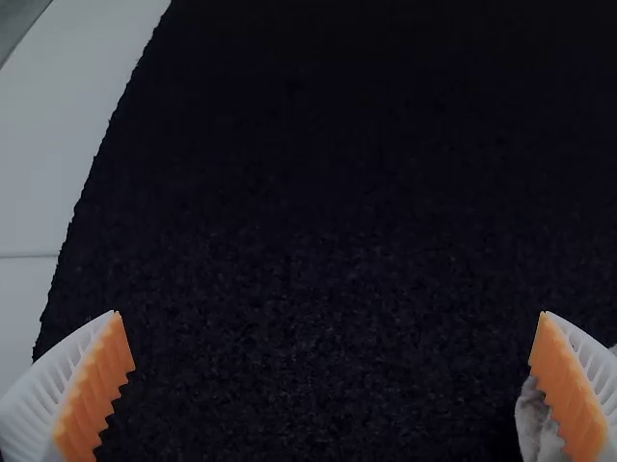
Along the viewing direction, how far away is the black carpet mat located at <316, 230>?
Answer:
Roughly 26.6 centimetres.
